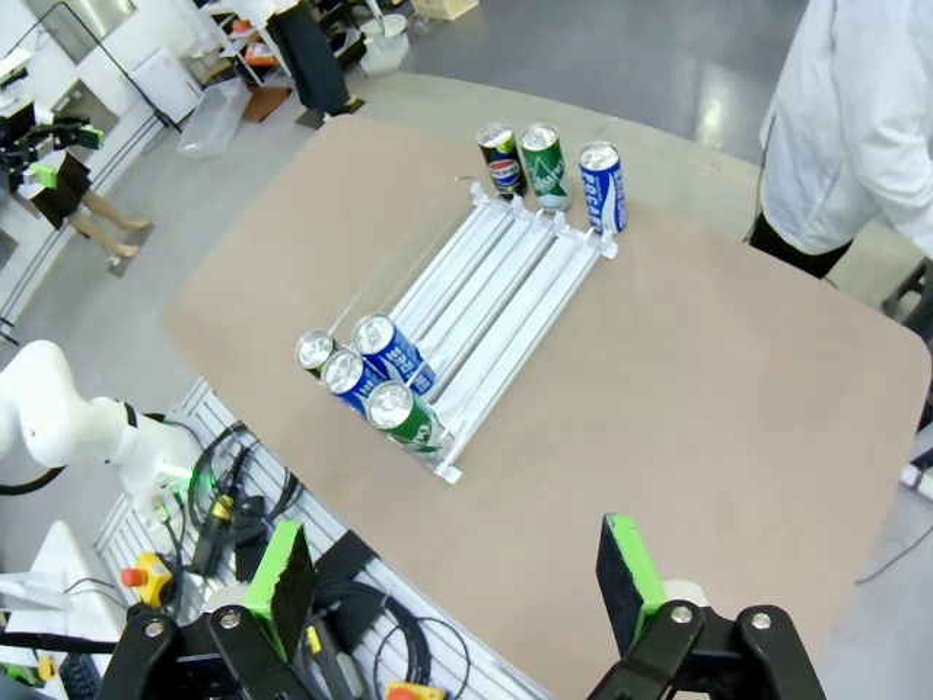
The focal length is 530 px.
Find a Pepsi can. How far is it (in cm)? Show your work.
Position in the image: (347, 375)
Opposite edges: (339, 397), (365, 361)
Size in pixels = √((365 − 339)² + (397 − 361)²) = 44 px
Actual size ≈ 4.7 cm
Distance from the camera = focal length × actual size / size in pixels = 530 × 4.7 / 44 = 56.6 cm
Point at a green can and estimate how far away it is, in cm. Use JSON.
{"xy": [543, 152], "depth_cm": 64.5}
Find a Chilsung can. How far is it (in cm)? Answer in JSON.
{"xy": [601, 166], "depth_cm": 60.0}
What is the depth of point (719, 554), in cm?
50.0
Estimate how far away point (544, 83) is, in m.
2.268
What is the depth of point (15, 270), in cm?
303.3
